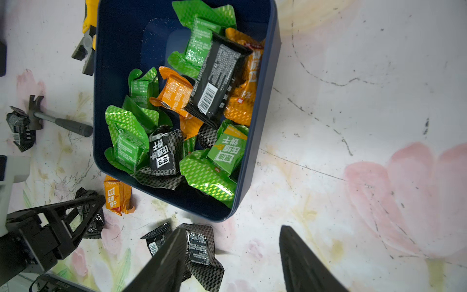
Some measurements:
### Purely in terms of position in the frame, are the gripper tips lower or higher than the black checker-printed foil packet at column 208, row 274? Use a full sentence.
In the frame, the gripper tips appear higher than the black checker-printed foil packet at column 208, row 274.

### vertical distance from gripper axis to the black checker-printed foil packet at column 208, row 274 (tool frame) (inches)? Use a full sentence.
Measured in the wrist cam image, the black checker-printed foil packet at column 208, row 274's vertical distance from the end effector's aim line is 5.4 inches down.

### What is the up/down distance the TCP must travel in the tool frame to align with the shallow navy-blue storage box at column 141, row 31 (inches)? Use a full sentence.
For the arm to point straight at the shallow navy-blue storage box, its up/down shift in the gripper's own frame is 4.5 inches up.

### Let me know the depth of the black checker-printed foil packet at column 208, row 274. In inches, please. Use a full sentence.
The black checker-printed foil packet at column 208, row 274 appears at a camera distance of 8.0 inches.

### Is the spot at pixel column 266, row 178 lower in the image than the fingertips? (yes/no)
No.

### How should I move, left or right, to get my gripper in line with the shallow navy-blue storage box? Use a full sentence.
To reach the shallow navy-blue storage box, the hand has to go left.

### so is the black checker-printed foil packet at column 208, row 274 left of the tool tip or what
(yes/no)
Yes

